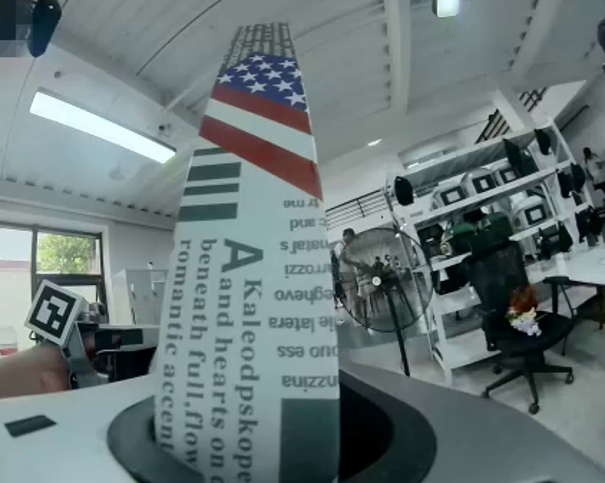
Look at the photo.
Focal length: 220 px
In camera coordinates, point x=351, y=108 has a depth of 7.9 ft.
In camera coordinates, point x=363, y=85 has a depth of 6.8 ft.
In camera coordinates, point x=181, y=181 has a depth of 8.7 ft.
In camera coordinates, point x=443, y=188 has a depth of 6.3 ft.
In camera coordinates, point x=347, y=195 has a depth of 27.2 ft.
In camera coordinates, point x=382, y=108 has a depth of 8.2 ft.
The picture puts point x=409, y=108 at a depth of 8.0 ft.
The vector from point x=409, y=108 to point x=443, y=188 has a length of 4.2 ft.
